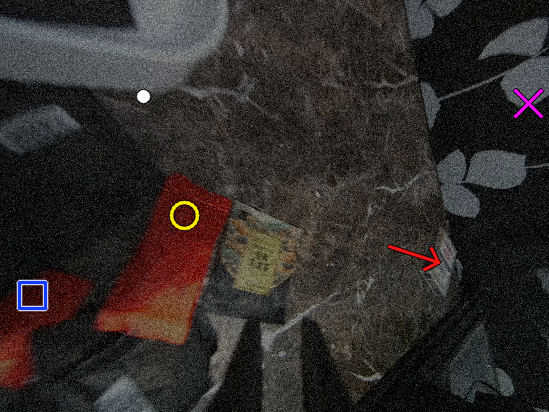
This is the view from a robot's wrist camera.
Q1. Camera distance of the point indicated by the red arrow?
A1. The camera is 36.5 cm from the point indicated by the red arrow.

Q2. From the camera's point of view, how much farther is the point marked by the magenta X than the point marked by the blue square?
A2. Depth difference is 23.7 cm.

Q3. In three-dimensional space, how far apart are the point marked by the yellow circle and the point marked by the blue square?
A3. About 9.0 cm apart.

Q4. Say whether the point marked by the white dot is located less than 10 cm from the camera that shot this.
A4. No.

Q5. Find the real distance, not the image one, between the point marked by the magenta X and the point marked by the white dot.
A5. I'd say 59.3 cm.

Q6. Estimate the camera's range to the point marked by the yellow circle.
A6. About 18.4 cm.

